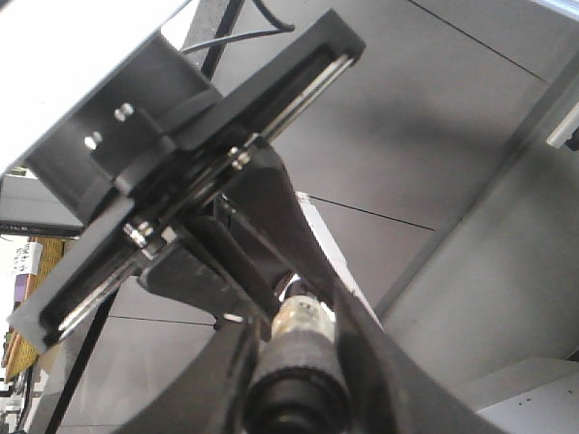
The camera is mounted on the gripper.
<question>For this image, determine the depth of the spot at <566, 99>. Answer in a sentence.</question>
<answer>The depth of the spot at <566, 99> is 1031mm.</answer>
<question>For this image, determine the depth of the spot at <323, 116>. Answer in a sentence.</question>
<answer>The depth of the spot at <323, 116> is 899mm.</answer>
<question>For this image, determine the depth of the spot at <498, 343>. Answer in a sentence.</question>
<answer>The depth of the spot at <498, 343> is 1106mm.</answer>
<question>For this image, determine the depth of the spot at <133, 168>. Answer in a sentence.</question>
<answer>The depth of the spot at <133, 168> is 134mm.</answer>
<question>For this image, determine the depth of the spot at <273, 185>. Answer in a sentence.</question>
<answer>The depth of the spot at <273, 185> is 156mm.</answer>
